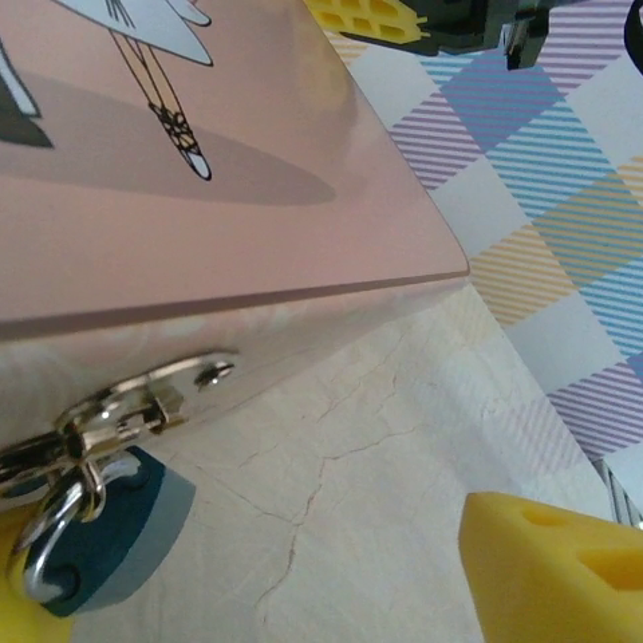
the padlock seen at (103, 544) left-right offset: Left by 2.7 cm.
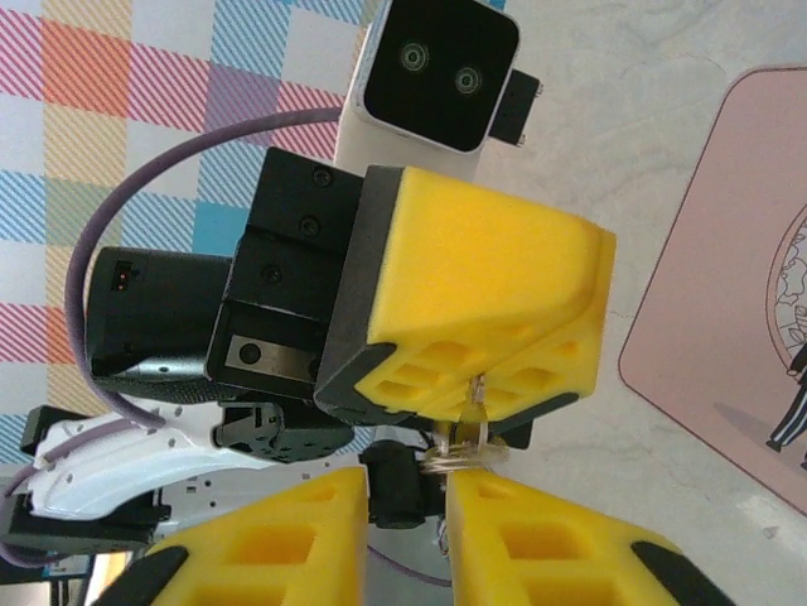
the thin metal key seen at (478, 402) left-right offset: Right by 1.5 cm.
